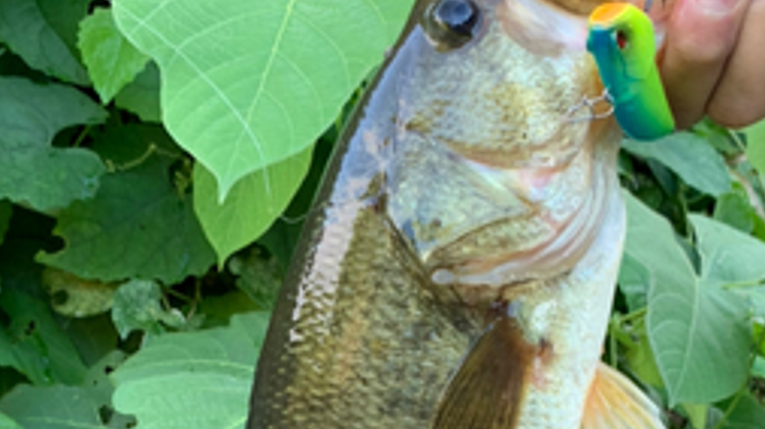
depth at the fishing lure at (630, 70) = 38 cm.
